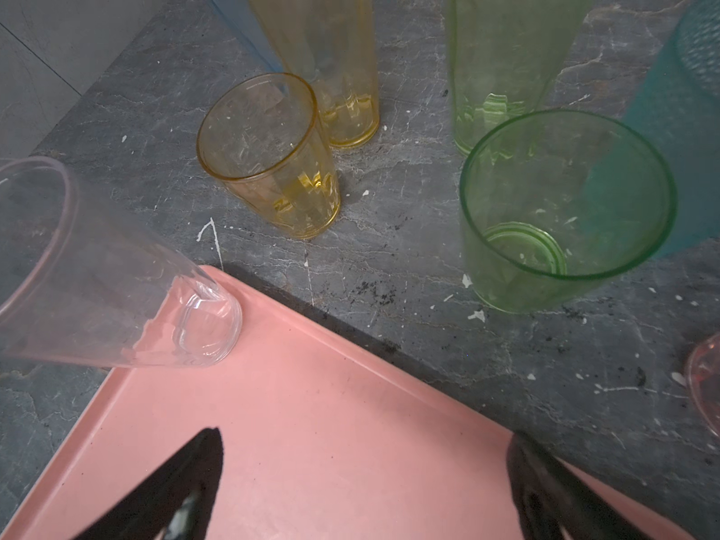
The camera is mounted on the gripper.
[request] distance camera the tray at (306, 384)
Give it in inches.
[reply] 8.4 inches
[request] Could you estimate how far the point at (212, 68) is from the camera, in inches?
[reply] 15.4 inches
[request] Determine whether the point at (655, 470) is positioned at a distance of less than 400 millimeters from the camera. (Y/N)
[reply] Y
